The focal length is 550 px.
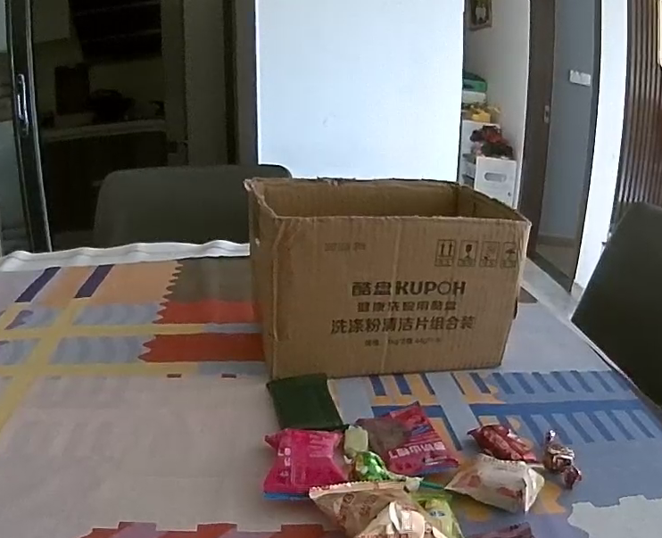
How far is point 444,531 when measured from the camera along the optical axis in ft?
0.975

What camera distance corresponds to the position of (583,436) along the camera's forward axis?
0.419m

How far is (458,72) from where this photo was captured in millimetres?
1573

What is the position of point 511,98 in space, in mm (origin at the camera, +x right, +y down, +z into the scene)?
(1327, -1287, 3755)

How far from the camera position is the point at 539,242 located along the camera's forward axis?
3841mm

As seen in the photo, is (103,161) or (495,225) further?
(103,161)

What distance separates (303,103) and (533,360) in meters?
1.202

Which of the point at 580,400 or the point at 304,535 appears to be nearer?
the point at 304,535

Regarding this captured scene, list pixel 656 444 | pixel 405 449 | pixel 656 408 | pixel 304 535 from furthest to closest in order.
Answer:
pixel 656 408, pixel 656 444, pixel 405 449, pixel 304 535

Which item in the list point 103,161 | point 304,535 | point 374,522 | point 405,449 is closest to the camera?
point 374,522

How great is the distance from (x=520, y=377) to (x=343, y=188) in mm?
259

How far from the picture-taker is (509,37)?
3.708 meters

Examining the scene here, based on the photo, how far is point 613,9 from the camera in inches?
92.28

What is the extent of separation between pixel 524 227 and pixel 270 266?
0.223 metres

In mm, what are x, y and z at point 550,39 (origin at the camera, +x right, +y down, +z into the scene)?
(1533, -1649, 3383)

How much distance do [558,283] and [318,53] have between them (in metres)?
2.279

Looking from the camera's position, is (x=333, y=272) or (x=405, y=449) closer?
(x=405, y=449)

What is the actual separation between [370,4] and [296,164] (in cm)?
54.1

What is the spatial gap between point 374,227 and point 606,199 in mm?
2595

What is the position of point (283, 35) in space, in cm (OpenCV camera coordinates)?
(-11.5, -68.4, 148.9)

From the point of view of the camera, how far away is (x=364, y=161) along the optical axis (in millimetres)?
1637

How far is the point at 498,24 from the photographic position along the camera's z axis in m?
3.851

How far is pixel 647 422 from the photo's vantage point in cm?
44.4
